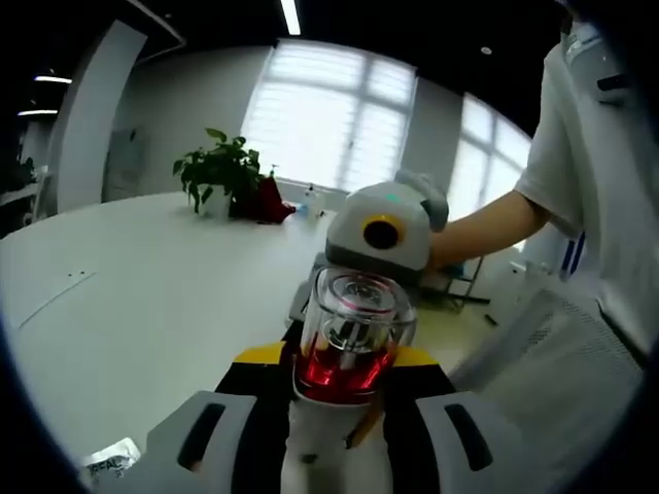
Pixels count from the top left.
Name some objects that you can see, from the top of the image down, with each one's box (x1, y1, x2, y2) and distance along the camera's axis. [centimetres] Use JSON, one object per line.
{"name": "green potted plant", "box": [173, 128, 262, 216], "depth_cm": 67.7}
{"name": "red bag", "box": [229, 177, 296, 224], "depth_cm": 88.2}

